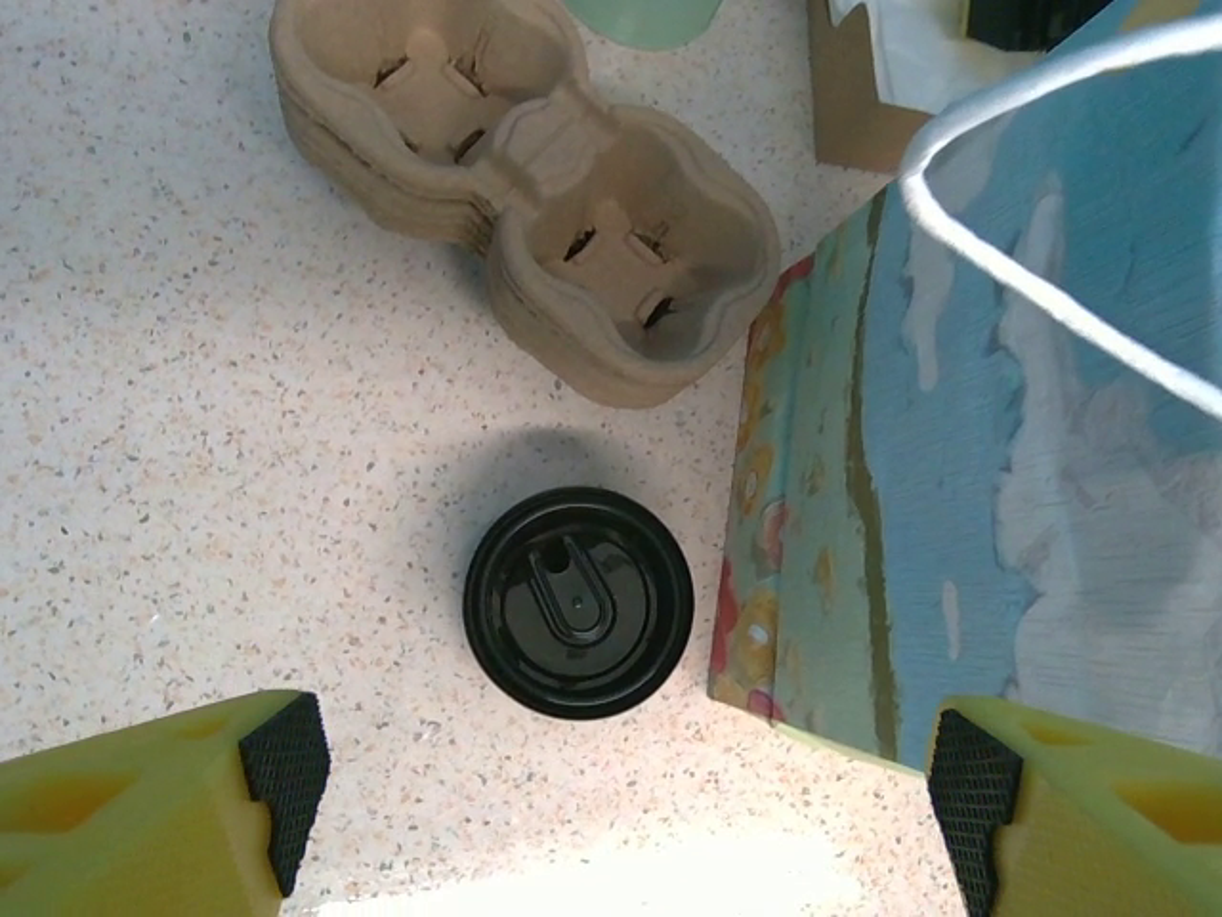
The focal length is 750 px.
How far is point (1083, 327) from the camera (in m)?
0.152
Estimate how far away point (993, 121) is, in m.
0.216
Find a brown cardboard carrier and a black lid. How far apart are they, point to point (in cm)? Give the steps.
Brown cardboard carrier: pixel (455, 115), depth ≈ 32.1 cm
Black lid: pixel (579, 581), depth ≈ 30.5 cm
Difference in the image plane ≈ 20.7 cm
Depth difference = 32.1 − 30.5 = 1.6 cm
Distance = √(difference in the image plane² + depth difference²) = √(20.7² + 1.6²) = 20.8 cm
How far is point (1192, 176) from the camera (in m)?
0.142
